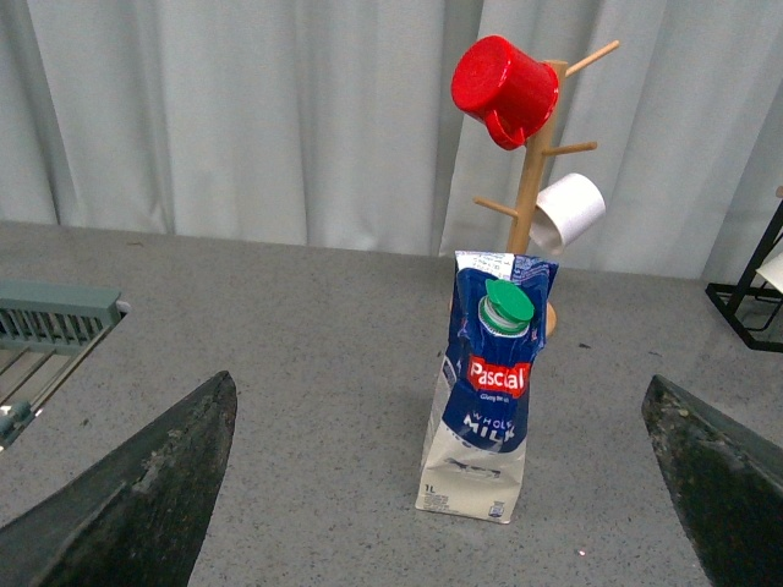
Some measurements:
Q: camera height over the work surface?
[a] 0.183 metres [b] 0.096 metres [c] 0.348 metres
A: c
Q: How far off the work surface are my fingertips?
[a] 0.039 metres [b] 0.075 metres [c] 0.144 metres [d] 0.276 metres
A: d
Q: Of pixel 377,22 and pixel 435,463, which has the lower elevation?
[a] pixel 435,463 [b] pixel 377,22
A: a
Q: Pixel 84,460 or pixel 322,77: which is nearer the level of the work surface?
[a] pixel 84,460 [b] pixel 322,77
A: a
